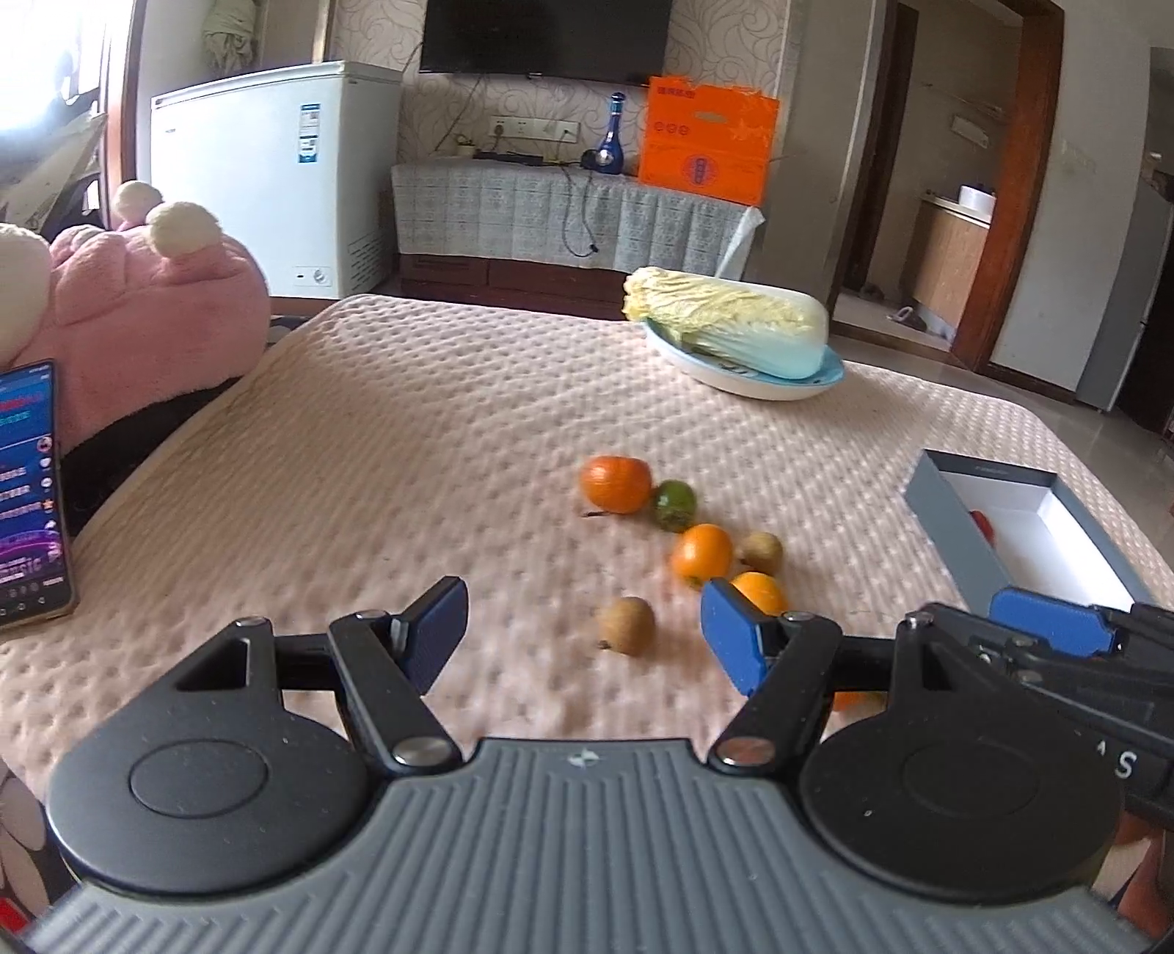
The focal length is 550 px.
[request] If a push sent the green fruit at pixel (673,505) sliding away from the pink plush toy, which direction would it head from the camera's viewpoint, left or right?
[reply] right
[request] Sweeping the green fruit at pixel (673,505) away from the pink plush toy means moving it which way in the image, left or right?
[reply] right
